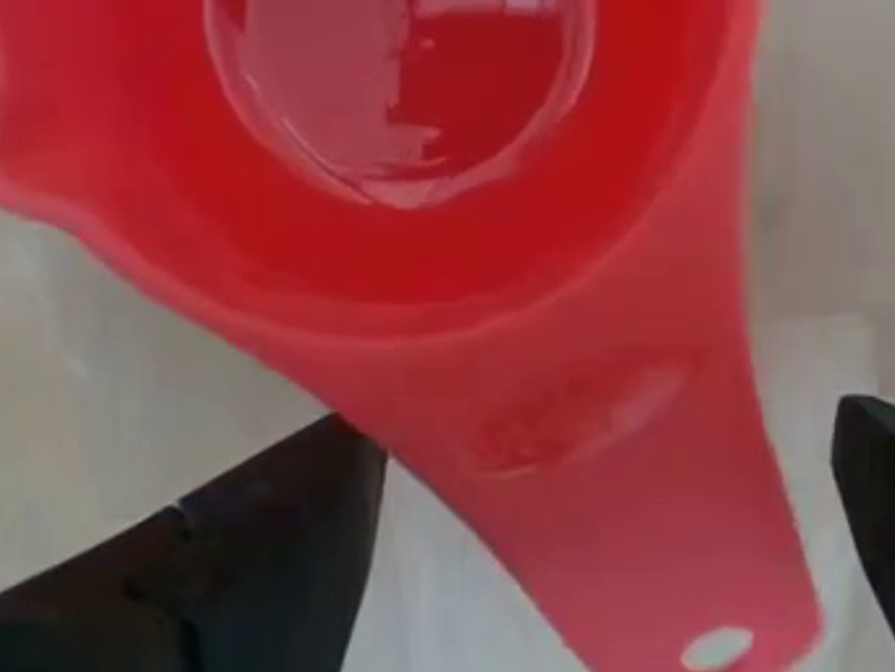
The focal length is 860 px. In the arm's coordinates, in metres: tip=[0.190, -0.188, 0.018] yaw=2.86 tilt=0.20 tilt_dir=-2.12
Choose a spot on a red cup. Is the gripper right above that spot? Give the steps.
Red cup: pixel (358, 32)
Going straight down, the gripper lands at: (604, 432)
Gap right in the picture: about -0.032 m
Gap up in the picture: about 0.051 m
Picture right, in the arm's axes = (cos(yaw), sin(yaw)) = (cos(2.86), sin(2.86)) = (-0.961, 0.278)
Picture up, in the arm's axes = (-sin(yaw), cos(yaw)) = (-0.278, -0.961)
Move = gap right * picture right + gap up * picture up = -0.032 * (-0.961, 0.278) + 0.051 * (-0.278, -0.961) = (0.017, -0.058) m
Goal = tip + move = (0.190, -0.188) + (0.017, -0.058) = (0.207, -0.246) m
Distance to move = sqrt(0.017^2 + (-0.058)^2) = 0.060 m
Lined up (within 0.02 m)? 0.060 >= 0.02, so no
